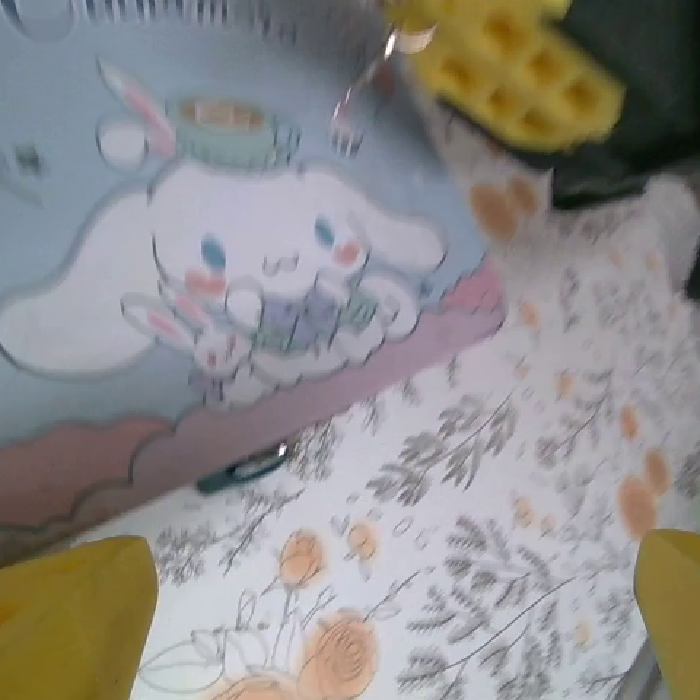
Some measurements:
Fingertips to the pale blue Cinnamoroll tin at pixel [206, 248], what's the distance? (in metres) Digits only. 0.083
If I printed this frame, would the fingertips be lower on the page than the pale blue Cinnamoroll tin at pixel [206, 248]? yes
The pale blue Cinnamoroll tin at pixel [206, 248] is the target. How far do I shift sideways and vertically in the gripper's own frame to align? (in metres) left: 0.044, then up: 0.035
